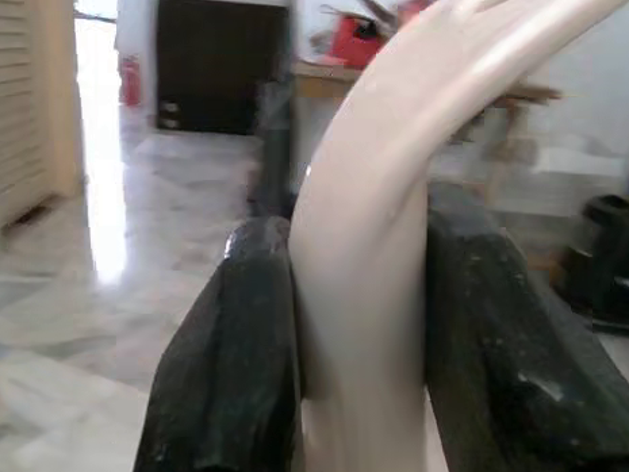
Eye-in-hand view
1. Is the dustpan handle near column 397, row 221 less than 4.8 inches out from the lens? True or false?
true
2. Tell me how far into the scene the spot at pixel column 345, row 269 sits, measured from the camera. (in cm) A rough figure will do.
I'd say 7 centimeters.
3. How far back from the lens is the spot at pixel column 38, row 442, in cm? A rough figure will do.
Somewhere near 106 centimeters.
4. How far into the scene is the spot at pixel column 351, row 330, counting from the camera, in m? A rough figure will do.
Somewhere near 0.08 meters.
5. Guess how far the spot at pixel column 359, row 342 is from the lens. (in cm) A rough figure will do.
8 centimeters from the camera.
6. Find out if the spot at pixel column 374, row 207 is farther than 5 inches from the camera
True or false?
false
